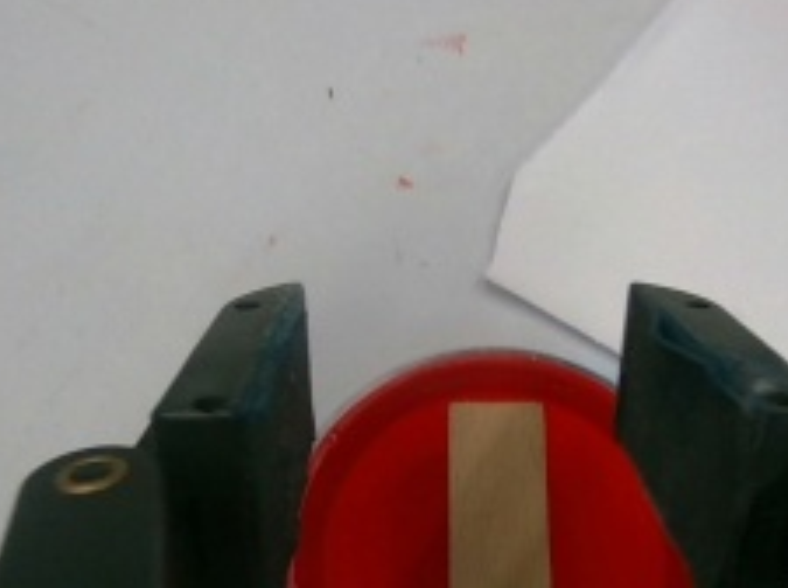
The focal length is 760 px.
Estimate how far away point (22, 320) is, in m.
0.172
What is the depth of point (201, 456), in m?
0.077
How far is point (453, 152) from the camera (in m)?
0.181
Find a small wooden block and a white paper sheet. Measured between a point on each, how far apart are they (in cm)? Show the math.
Small wooden block: at (495, 432), depth ≈ 11.9 cm
White paper sheet: at (775, 124), depth ≈ 17.8 cm
Difference across the image ≈ 10.0 cm
Depth difference = 17.8 - 11.9 = 5.9 cm
Total distance = √(difference across the image² + depth difference²) = √(10.0² + 5.9²) = 11.6 cm
